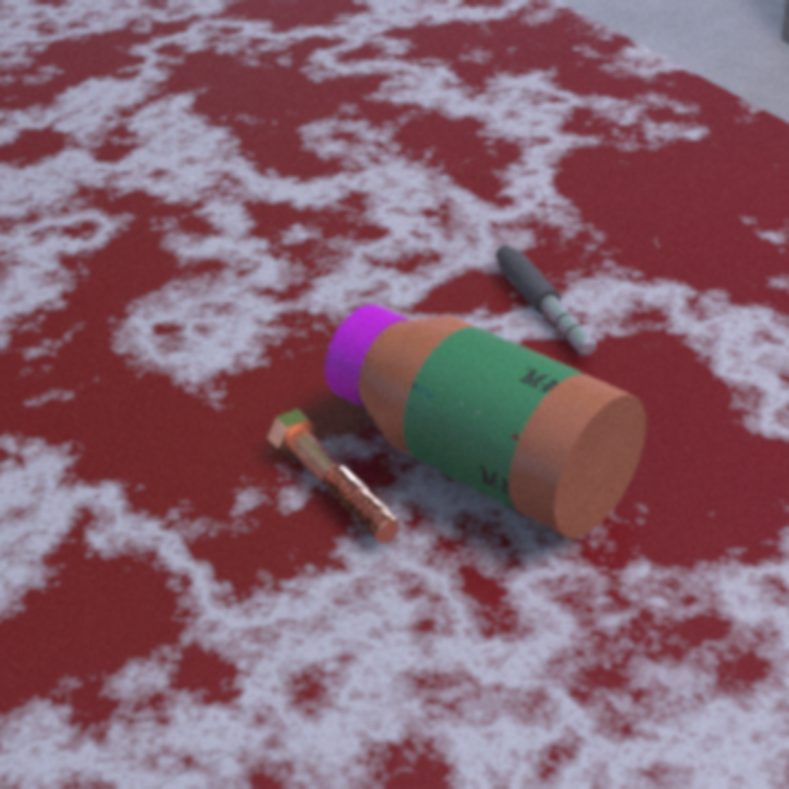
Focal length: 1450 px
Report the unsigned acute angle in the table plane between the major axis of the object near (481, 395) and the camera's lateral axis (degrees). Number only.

42

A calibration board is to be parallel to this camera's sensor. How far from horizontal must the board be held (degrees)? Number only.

54

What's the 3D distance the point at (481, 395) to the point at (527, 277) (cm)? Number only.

11

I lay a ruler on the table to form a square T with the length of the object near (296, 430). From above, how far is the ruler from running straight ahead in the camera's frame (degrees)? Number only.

57

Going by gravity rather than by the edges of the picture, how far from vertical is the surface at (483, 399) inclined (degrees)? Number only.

51

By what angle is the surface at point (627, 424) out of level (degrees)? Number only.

90

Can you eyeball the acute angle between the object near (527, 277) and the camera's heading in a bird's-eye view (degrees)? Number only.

19

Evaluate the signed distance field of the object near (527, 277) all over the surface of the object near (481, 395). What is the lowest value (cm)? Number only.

4

